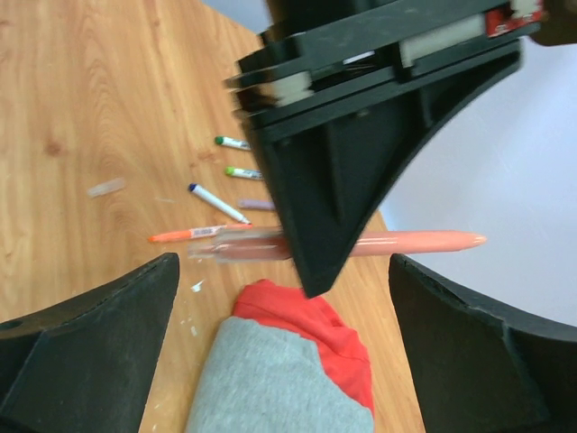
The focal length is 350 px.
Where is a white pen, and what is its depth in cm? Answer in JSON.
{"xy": [195, 188], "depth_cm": 38.1}
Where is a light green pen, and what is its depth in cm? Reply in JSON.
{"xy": [233, 171], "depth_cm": 43.8}
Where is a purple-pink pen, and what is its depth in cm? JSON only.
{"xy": [257, 205], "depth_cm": 44.3}
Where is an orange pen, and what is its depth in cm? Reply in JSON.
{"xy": [205, 232], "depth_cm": 36.4}
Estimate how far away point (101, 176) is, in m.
0.32
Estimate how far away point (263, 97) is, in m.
0.11
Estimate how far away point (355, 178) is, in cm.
13.5
